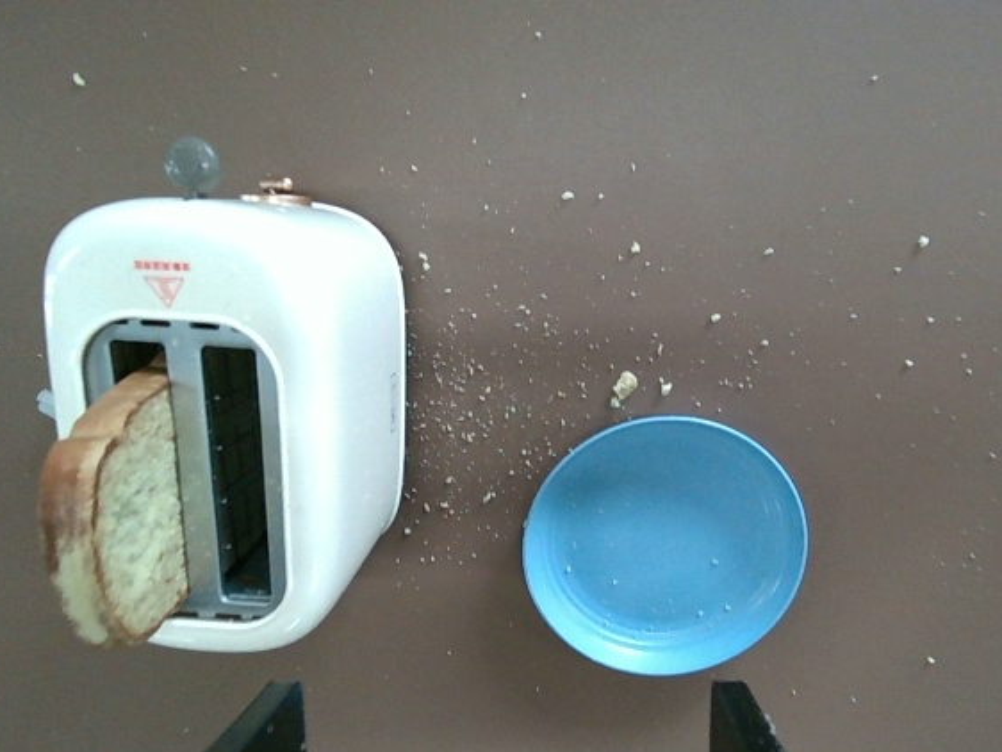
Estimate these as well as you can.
With the gripper camera view in mind, would the blue plate near (667,535) be wider than 30 centimeters? Answer yes or no.
no

Which side of the image should the blue plate near (667,535) move toward to become horizontally centred?
left

Measured against the blue plate near (667,535), does the slice sit left or right in the frame?
left

When the blue plate near (667,535) is moved over to the toaster, does it end up farther from the camera or closer to it?
closer

In the displayed image, does the blue plate near (667,535) lie down or up relative to the toaster?
down

Horizontally, relative to the blue plate near (667,535), is the toaster left or right in the picture?
left

With respect to the camera, is the slice moved farther or closer when it's brought to the blue plate near (667,535)?
farther

Going by the picture alone, is the slice up or down from the toaster? One word.
down

